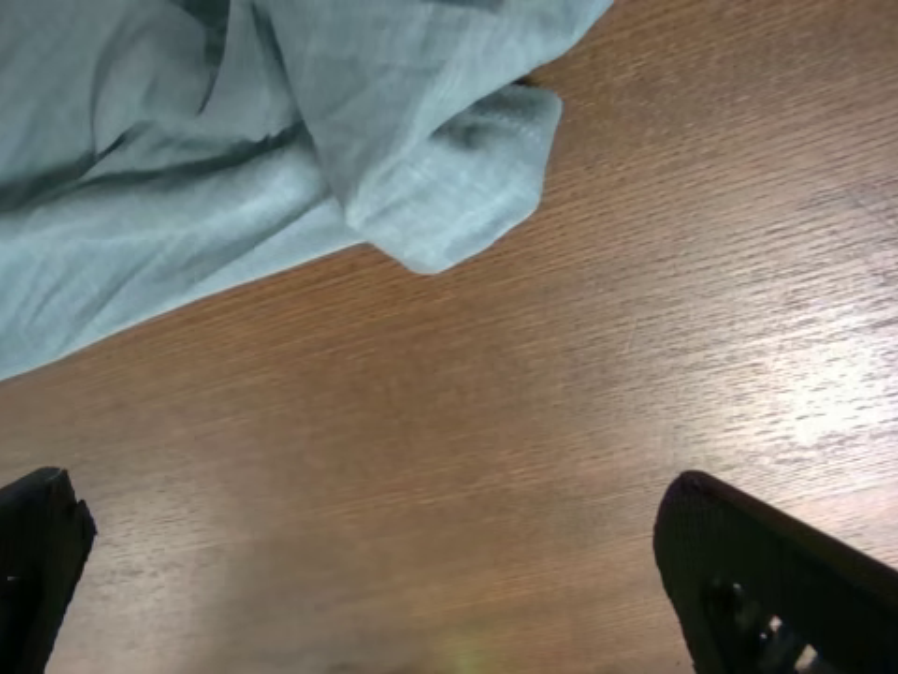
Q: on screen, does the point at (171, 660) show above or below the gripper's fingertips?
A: The point at (171, 660) appears below the gripper's fingertips in the photo.
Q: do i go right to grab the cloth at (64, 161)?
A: No
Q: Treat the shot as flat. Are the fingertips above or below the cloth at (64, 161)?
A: The fingertips appear below the cloth at (64, 161) in the shot.
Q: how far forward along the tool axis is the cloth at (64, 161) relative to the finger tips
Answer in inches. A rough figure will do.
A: About 6 inches along the axis.
